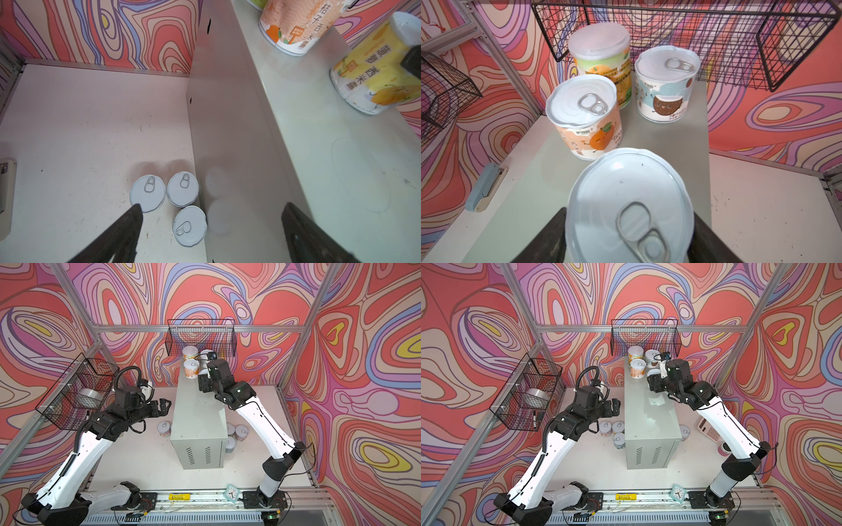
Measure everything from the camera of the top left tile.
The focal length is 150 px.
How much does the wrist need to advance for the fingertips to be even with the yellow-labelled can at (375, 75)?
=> Approx. 86mm
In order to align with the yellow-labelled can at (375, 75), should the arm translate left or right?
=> Right
